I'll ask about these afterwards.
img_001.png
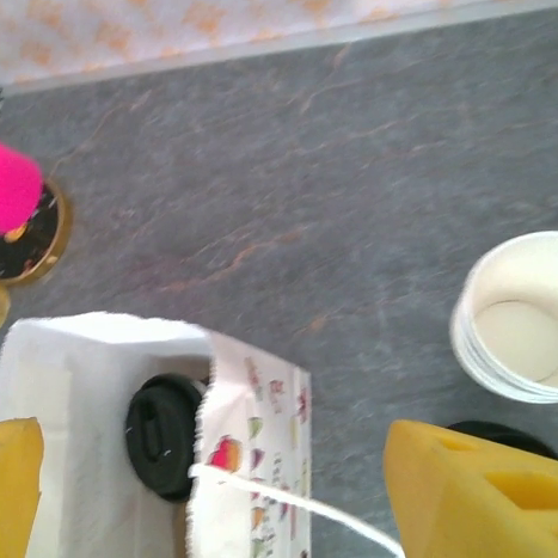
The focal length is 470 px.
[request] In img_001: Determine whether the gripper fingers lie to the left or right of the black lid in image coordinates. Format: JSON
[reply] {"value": "right"}
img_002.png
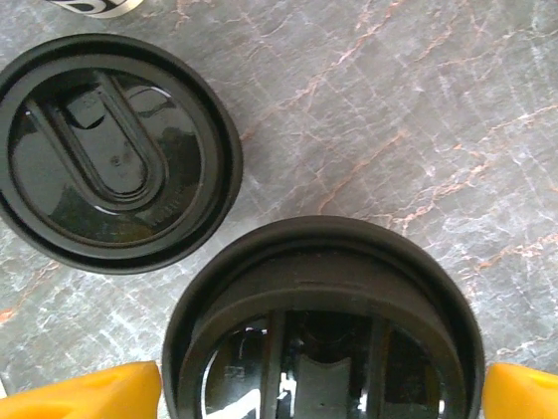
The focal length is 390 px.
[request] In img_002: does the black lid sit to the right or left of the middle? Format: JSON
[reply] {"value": "left"}
